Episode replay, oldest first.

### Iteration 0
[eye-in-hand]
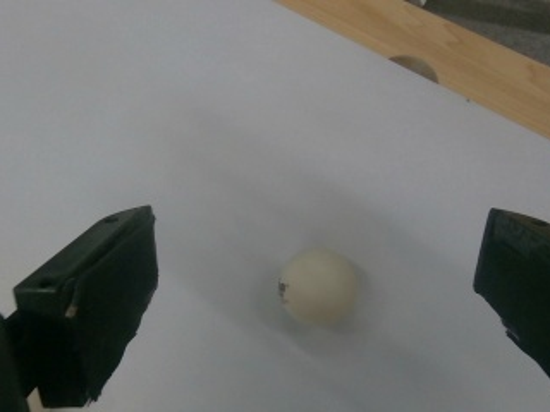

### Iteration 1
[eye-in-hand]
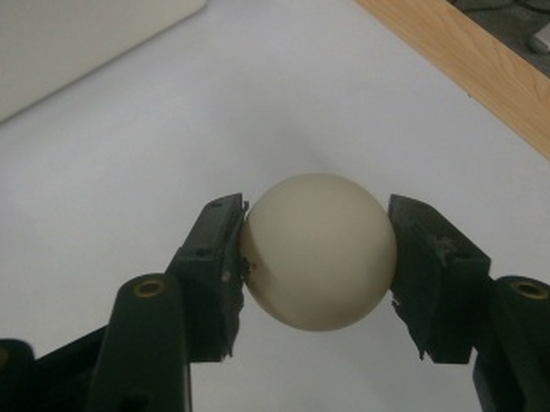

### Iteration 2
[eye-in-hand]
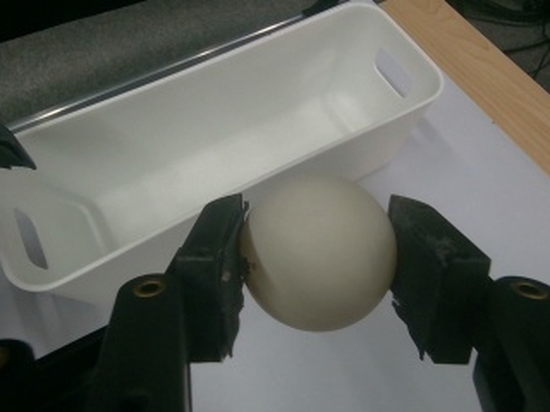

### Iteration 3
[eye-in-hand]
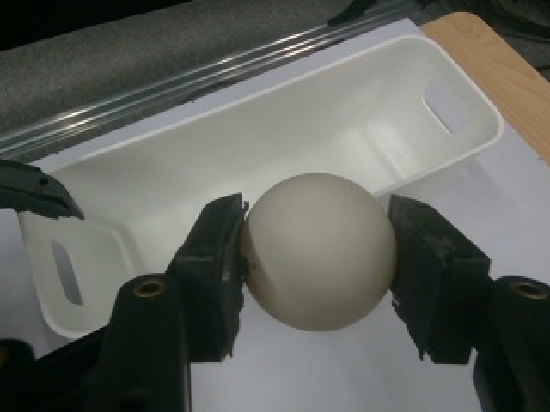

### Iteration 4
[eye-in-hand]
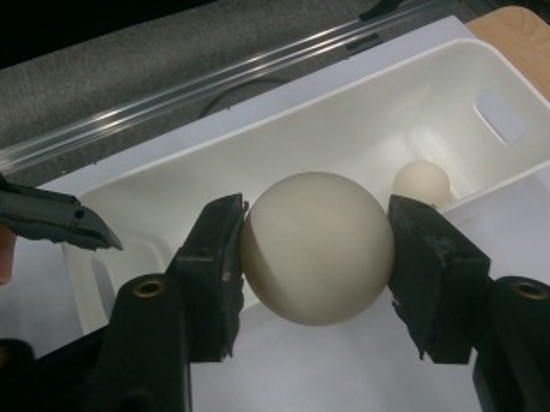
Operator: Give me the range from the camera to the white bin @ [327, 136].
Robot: 10.3 in
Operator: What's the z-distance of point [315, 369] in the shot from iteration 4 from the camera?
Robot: 9.8 in
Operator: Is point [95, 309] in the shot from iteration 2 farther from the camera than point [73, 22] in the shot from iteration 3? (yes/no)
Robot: No
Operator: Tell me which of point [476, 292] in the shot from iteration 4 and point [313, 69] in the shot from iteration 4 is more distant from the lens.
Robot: Point [313, 69] in the shot from iteration 4
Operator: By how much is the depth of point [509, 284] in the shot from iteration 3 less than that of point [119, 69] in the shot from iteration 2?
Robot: 44.0 in
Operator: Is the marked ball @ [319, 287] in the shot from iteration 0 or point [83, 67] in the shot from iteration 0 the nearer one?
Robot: The marked ball @ [319, 287] in the shot from iteration 0
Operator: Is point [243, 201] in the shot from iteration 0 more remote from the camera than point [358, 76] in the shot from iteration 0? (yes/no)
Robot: No
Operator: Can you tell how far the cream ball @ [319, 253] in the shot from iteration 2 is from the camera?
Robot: 3.2 in
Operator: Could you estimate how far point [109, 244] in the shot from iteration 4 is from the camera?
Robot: 5.4 in
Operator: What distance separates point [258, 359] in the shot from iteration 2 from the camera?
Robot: 10.2 in
